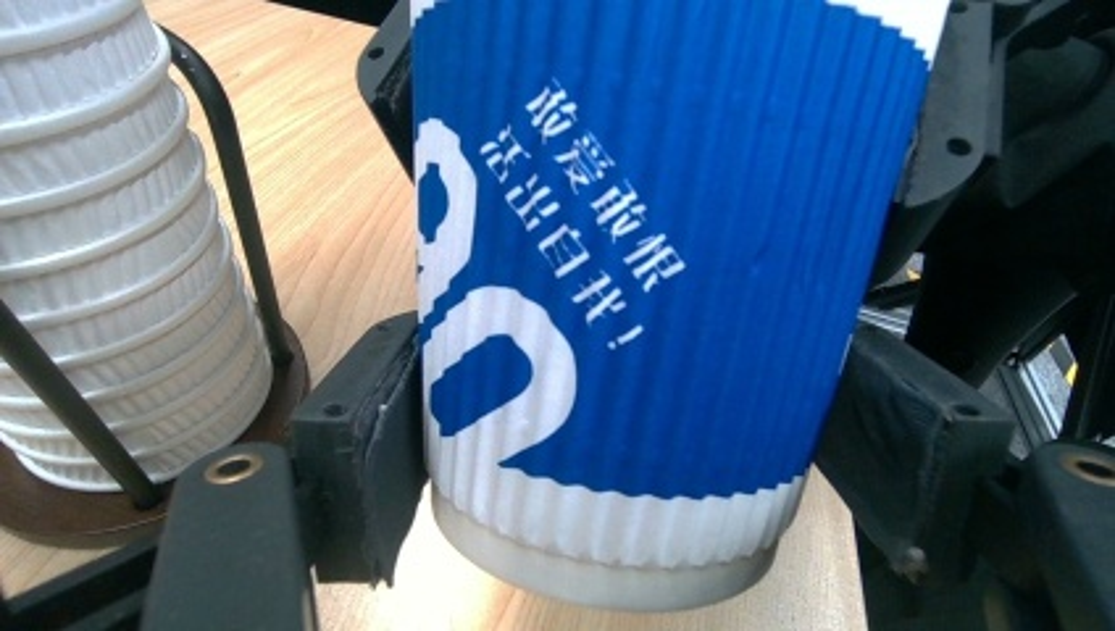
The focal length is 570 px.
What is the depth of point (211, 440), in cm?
18.8
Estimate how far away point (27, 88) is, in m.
0.107
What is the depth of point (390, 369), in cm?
7.9
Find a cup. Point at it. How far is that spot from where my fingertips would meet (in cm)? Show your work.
Where the fingertips would meet: at (607, 353), depth ≈ 11.4 cm
Cup: at (664, 138), depth ≈ 5.3 cm
Ahead = object depth - fingertip depth = 5.3 - 11.4 = -6.1 cm
Right of the fingertips ≈ 0.0 cm
Down from the fingertips ≈ -2.4 cm
Distance = sqrt(ahead^2 + right^2 + down^2) = sqrt((-6.1)^2 + 0.0^2 + (-2.4)^2) = 6.6 cm
